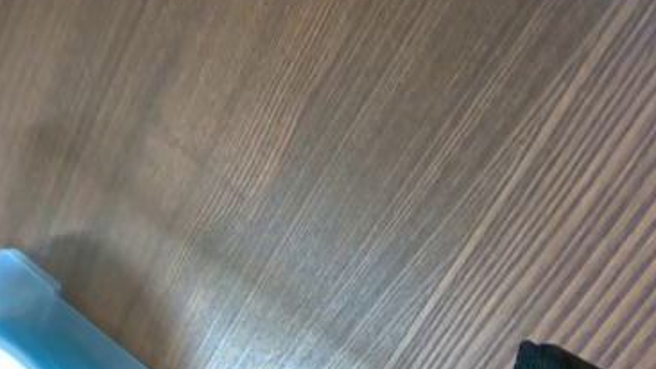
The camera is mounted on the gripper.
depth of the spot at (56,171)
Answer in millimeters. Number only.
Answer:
438
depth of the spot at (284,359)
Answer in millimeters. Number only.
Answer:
384
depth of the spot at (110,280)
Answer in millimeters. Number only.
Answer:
430
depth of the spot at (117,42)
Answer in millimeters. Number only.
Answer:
402
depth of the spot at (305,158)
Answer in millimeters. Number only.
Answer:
362
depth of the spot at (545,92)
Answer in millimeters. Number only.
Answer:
310
